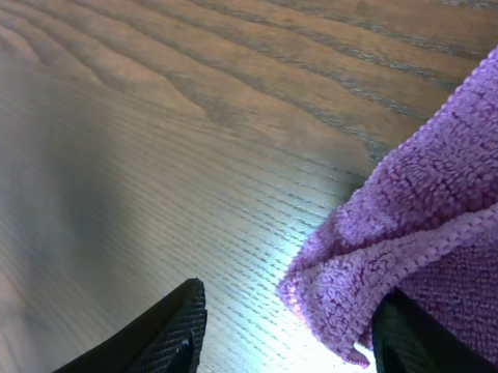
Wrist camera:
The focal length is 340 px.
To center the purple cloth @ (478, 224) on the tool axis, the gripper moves 4.7 centimetres to the right and 2.8 centimetres up.
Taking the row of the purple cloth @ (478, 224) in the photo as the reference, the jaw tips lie below it.
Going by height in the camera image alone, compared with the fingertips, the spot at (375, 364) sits lower.
